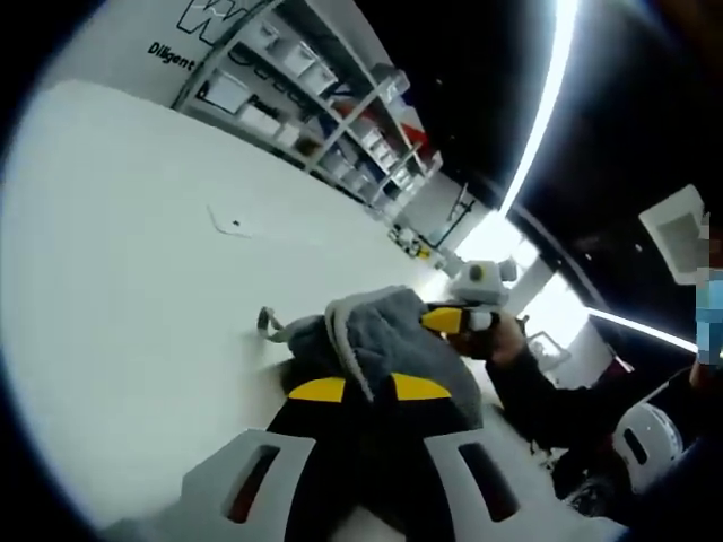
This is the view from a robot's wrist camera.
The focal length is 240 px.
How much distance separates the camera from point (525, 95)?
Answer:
1.633 metres.
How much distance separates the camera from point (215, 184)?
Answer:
0.295 metres.
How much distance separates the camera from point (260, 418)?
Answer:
0.110 metres.
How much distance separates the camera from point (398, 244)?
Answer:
1.206 metres.
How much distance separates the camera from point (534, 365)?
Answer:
0.331 metres.
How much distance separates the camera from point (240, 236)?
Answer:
0.247 metres.
